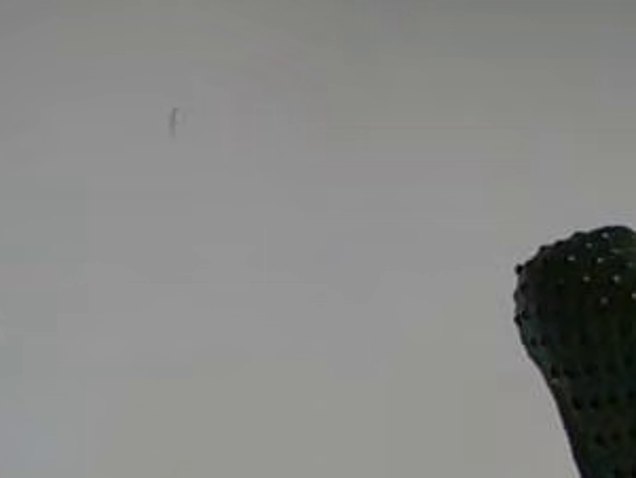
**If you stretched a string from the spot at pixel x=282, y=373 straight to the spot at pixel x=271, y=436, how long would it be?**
0.8in

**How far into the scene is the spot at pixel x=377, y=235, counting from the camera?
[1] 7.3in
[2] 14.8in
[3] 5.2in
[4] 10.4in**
4

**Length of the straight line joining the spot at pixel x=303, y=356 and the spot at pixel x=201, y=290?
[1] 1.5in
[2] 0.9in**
1

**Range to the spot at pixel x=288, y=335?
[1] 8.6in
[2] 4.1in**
1

